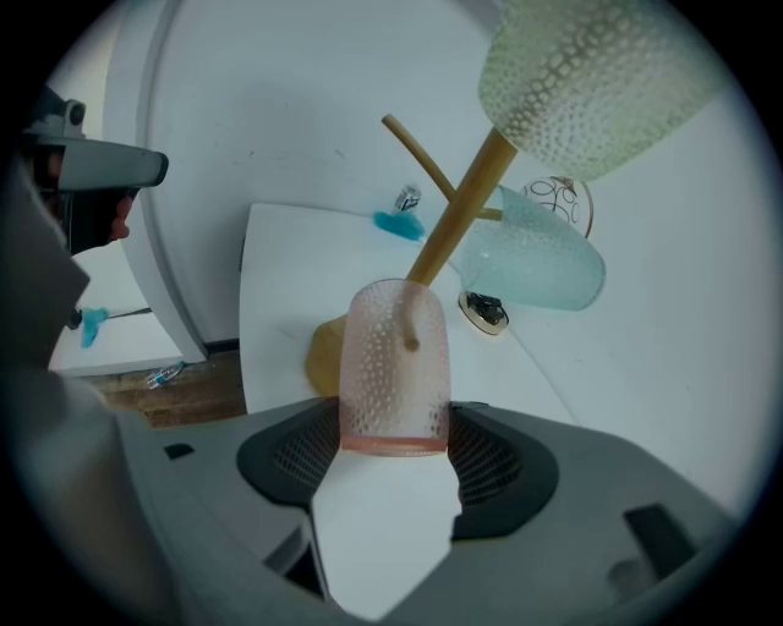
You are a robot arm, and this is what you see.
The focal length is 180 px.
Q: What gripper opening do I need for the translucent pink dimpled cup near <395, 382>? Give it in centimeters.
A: approximately 5.6 cm
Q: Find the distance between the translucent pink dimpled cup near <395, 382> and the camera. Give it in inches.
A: approximately 3.1 in
